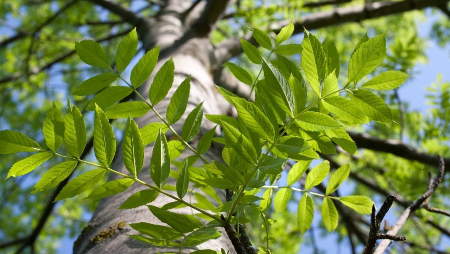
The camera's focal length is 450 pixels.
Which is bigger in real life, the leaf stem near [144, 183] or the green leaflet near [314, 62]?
That would be the leaf stem.
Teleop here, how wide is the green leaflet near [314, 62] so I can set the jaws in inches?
I'd say 1.0 inches.
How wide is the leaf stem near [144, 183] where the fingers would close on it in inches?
0.1 inches wide.
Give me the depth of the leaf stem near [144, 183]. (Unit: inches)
Roughly 17.6 inches.
